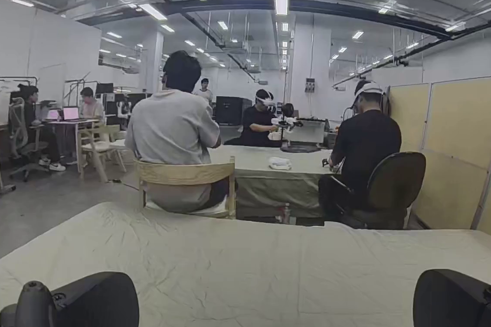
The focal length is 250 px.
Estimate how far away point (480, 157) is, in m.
1.371
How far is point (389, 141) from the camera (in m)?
1.397
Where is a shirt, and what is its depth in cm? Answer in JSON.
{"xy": [370, 135], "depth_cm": 139.8}
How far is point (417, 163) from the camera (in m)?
1.268
